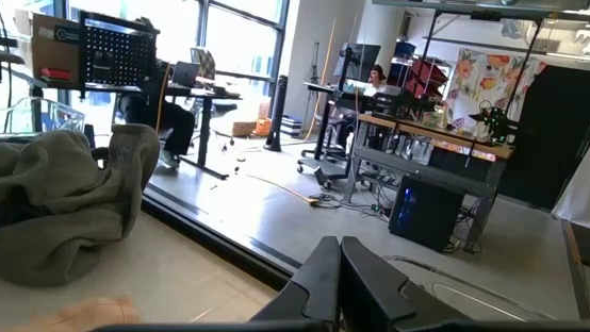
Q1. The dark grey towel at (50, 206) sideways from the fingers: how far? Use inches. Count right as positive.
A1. -10.9

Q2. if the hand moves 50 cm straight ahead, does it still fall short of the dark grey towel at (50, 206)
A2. No

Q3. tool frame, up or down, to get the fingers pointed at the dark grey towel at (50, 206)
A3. down

